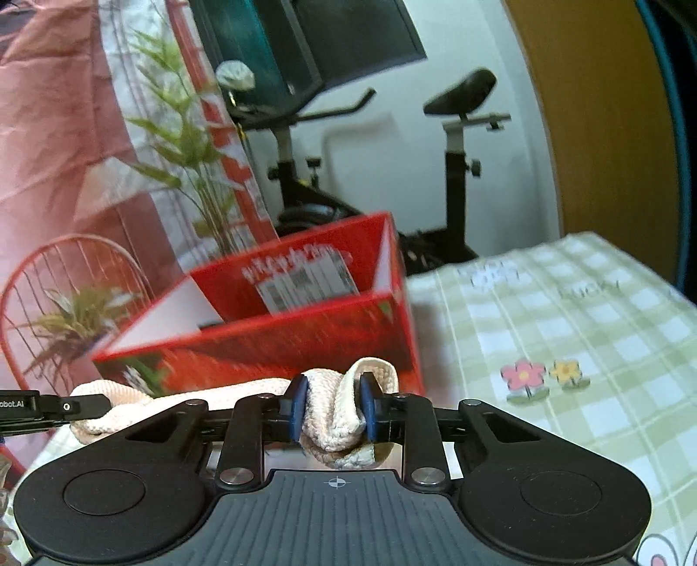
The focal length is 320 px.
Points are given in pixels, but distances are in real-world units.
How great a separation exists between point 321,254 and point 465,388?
0.782ft

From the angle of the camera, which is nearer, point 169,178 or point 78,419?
point 78,419

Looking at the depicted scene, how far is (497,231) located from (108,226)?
1.26m

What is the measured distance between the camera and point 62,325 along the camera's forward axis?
0.51 meters

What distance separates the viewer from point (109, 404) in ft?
0.63

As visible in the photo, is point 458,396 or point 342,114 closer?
point 458,396

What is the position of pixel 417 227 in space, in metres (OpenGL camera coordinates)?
(0.338, 0.310, -1.250)

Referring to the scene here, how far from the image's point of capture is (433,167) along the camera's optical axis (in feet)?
3.63

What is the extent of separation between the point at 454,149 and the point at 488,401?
0.80m

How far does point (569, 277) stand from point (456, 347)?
0.19m

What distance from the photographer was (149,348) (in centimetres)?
23.1

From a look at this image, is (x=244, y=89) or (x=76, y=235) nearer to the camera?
(x=76, y=235)

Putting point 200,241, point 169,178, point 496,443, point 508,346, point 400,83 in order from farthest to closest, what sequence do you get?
point 400,83, point 200,241, point 169,178, point 508,346, point 496,443

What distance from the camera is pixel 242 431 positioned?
0.07 metres

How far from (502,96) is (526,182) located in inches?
12.82

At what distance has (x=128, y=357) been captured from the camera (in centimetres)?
24.3

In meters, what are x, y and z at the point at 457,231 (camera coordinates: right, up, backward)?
(0.377, 0.223, -0.922)

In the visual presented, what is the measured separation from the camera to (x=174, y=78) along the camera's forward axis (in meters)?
0.72

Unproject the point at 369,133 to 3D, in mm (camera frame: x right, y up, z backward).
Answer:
(140, 669, -1146)

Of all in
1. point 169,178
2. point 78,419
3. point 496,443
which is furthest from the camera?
point 169,178

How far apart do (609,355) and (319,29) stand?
1.58 metres

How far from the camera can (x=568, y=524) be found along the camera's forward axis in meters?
0.03

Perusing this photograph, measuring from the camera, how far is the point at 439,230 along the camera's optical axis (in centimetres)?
95.1
